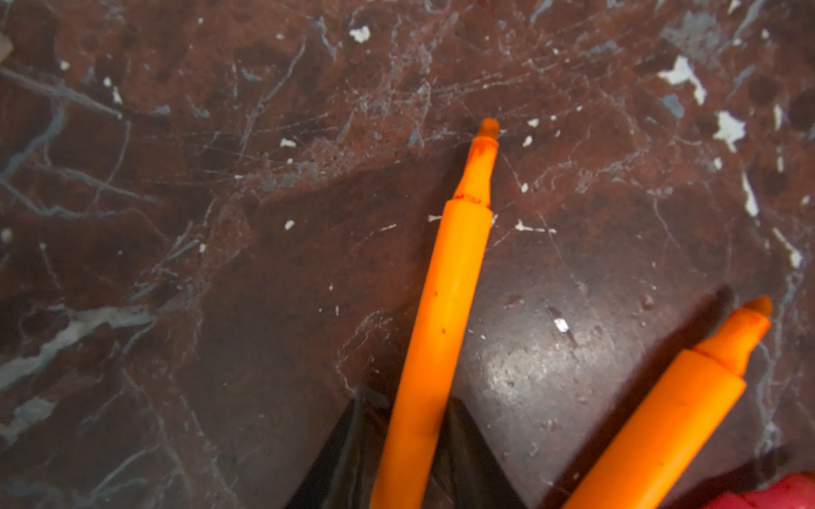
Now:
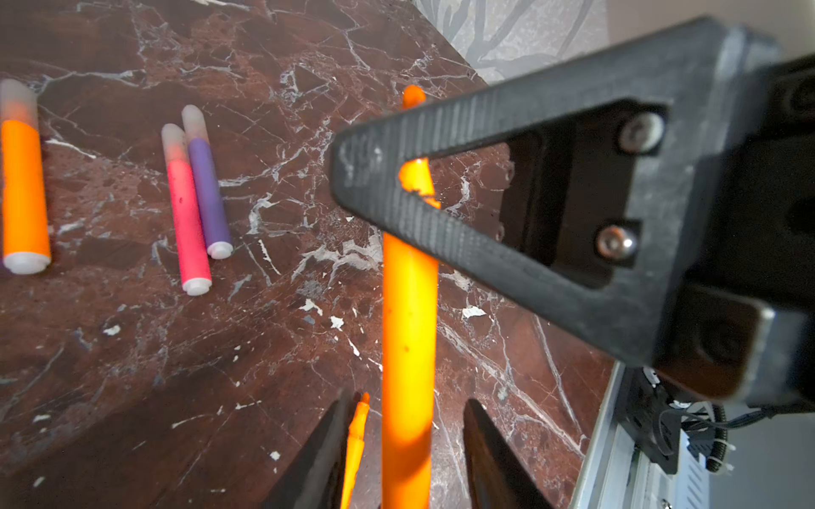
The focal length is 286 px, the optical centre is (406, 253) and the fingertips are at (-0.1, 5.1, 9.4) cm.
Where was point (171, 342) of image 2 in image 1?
[436, 80]
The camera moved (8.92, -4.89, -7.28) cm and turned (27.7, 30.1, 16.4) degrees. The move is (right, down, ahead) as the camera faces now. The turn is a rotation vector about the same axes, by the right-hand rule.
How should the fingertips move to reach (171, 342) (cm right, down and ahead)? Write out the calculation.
In image 1: (436, 80)
Lens distortion: small, but non-square pixels can throw off triangulation
Estimated depth ≈ 17.1 cm
Right of the camera ≈ -14.1 cm
Down from the camera ≈ 5.0 cm
Offset = (right, down, depth) − fingertips = (-14.1, 5.0, 17.1) − (-0.1, 5.1, 9.4) = (-14.0, -0.1, 7.7) cm
Is that point where the fingertips would close? no
